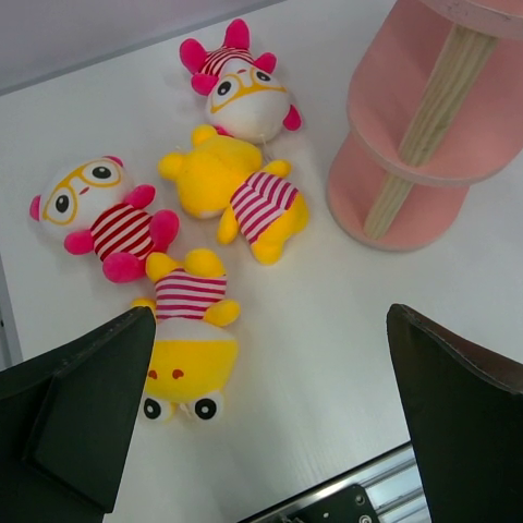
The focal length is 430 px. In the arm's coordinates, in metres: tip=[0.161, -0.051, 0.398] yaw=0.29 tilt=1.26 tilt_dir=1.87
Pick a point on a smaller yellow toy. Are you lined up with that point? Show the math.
Smaller yellow toy: pixel (222, 179)
Spot straight below the gripper: (283, 401)
Offset right in the picture ≈ -0.071 m
Offset up in the picture ≈ 0.252 m
Picture right, in the arm's axes = (cos(yaw), sin(yaw)) = (cos(0.29), sin(0.29)) = (0.958, 0.286)
Picture up, in the arm's axes = (-sin(yaw), cos(yaw)) = (-0.286, 0.958)
Move = offset right · picture right + offset up · picture up = -0.071 · (0.958, 0.286) + 0.252 · (-0.286, 0.958) = (-0.140, 0.221) m
Goal = tip + move = (0.161, -0.051) + (-0.140, 0.221) = (0.021, 0.170) m
Length of the move = √((-0.140)² + 0.221²) = 0.262 m
Lined up (within 0.02 m)? 0.262 ≥ 0.02, so no
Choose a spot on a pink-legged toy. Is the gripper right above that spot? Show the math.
Pink-legged toy: pixel (89, 209)
Spot straight below the gripper: (283, 401)
Offset right in the picture ≈ -0.232 m
Offset up in the picture ≈ 0.214 m
Picture right, in the arm's axes = (cos(yaw), sin(yaw)) = (cos(0.29), sin(0.29)) = (0.958, 0.286)
Picture up, in the arm's axes = (-sin(yaw), cos(yaw)) = (-0.286, 0.958)
Move = offset right · picture right + offset up · picture up = -0.232 · (0.958, 0.286) + 0.214 · (-0.286, 0.958) = (-0.283, 0.139) m
Goal = tip + move = (0.161, -0.051) + (-0.283, 0.139) = (-0.122, 0.088) m
Length of the move = √((-0.283)² + 0.139²) = 0.315 m
Lined up (within 0.02 m)? 0.315 ≥ 0.02, so no
